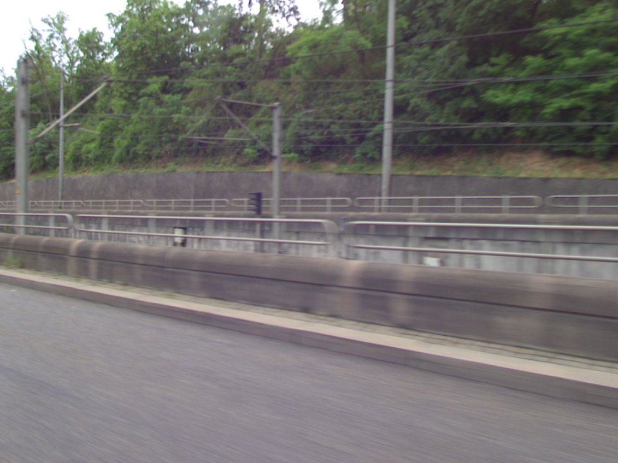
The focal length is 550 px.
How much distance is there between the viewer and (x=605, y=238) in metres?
12.7

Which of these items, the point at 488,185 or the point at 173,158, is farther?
the point at 173,158

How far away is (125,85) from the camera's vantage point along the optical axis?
40.6 metres

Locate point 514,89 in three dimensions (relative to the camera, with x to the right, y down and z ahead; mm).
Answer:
(8428, -5749, 23257)

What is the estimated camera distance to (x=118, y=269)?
26.1 ft

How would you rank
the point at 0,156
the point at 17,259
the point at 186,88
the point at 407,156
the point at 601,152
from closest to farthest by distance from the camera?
the point at 17,259 → the point at 601,152 → the point at 407,156 → the point at 186,88 → the point at 0,156

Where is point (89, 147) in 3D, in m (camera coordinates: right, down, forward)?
(-19.20, -7.14, 45.71)

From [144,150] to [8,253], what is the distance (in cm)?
2972

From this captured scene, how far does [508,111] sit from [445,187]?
15.4 ft

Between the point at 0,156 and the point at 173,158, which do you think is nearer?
the point at 173,158

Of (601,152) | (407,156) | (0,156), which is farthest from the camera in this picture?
(0,156)

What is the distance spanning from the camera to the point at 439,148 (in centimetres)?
2568

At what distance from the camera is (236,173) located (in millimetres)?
30100

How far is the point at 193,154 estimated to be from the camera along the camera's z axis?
1414 inches

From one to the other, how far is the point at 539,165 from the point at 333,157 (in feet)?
32.3

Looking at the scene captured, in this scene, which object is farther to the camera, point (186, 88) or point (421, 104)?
point (186, 88)

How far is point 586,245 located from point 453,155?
12632mm

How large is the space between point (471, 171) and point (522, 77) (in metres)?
4.17

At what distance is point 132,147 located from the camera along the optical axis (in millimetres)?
39923

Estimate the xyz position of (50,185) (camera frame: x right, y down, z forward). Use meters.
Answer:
(-22.75, -3.89, 45.73)

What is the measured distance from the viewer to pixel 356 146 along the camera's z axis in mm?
27503

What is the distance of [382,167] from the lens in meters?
26.4

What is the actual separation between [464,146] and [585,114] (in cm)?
511
